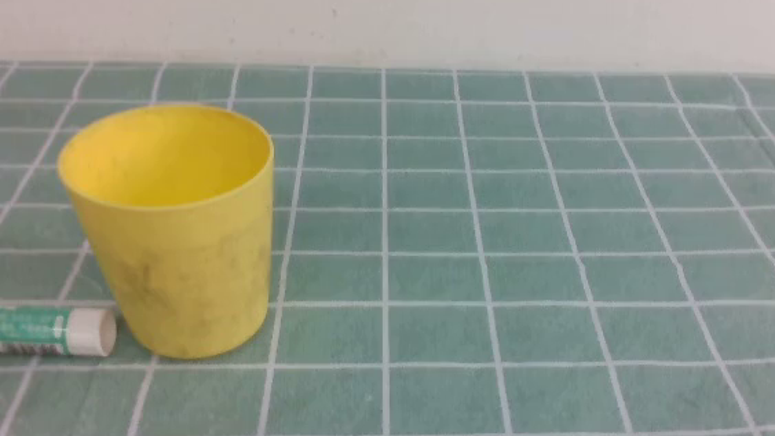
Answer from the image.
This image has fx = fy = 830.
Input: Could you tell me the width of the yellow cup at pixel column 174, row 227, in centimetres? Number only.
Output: 7.1
